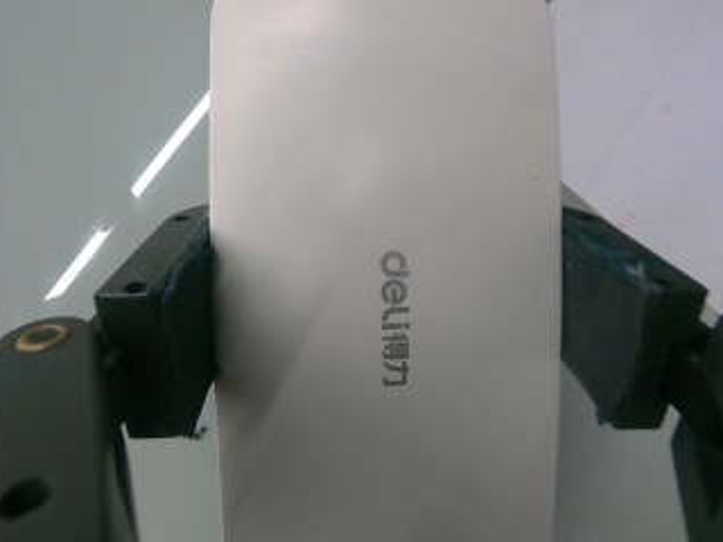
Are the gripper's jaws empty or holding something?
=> Holding something
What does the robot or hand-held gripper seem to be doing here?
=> Gripping a pale, smooth object
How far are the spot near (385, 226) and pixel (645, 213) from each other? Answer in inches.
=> 7.4 in
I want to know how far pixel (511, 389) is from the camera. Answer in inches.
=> 3.9 in
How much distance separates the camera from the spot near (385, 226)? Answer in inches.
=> 3.8 in
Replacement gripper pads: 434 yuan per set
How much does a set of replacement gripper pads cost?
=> 434 yuan
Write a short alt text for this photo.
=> A pale deli-branded object is held between two dark gripper jaws.
